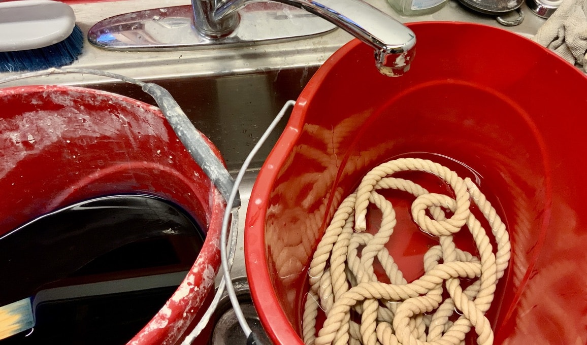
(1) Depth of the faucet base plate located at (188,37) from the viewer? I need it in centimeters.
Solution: 53.5 cm
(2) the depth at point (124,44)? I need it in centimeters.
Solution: 53.1 cm
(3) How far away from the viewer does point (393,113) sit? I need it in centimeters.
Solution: 56.4 cm
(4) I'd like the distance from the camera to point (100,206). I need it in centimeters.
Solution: 55.2 cm
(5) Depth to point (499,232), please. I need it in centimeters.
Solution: 54.8 cm
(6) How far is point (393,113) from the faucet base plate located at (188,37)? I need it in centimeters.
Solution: 22.8 cm
